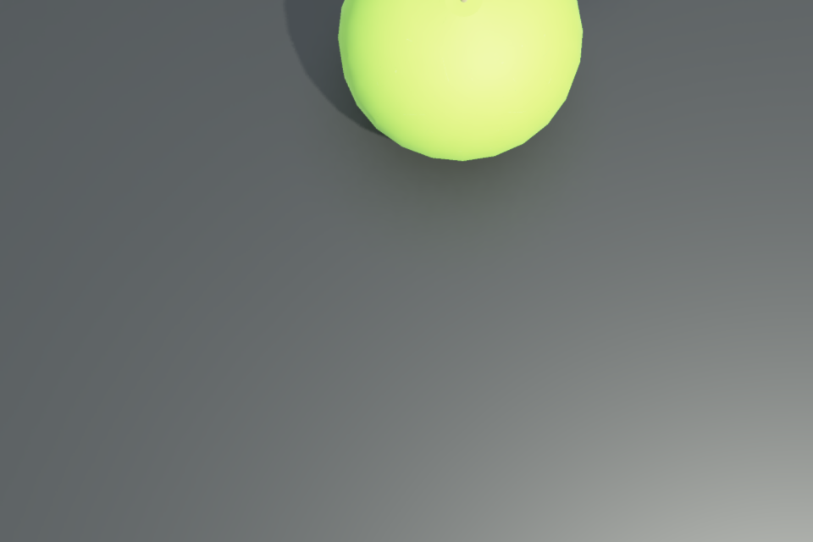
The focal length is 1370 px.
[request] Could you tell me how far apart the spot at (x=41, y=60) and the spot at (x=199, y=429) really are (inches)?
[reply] ~5.8 inches.
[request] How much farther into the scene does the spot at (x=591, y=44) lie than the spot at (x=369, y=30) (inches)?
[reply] ~2.6 inches.
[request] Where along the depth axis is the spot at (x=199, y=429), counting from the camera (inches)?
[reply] ~18.9 inches.
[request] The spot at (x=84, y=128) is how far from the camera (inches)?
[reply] ~19.6 inches.
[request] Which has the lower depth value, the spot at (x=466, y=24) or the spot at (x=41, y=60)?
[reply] The spot at (x=466, y=24).
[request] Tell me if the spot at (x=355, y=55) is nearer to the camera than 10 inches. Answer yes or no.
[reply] No.
